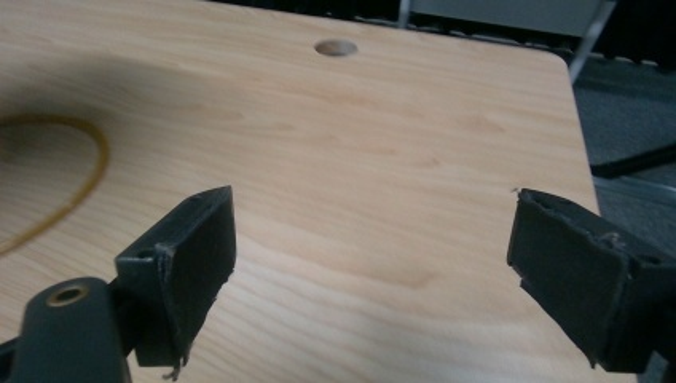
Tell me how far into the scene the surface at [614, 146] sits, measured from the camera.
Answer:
About 125.5 centimetres from the camera.
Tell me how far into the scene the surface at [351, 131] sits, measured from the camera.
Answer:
About 28.5 centimetres from the camera.
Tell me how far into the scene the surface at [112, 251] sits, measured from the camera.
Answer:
About 19.9 centimetres from the camera.
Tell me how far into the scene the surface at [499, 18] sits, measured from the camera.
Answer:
About 147.3 centimetres from the camera.
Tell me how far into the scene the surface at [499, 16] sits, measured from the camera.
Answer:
About 147.0 centimetres from the camera.
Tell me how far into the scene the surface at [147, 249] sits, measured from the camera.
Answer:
About 6.4 centimetres from the camera.
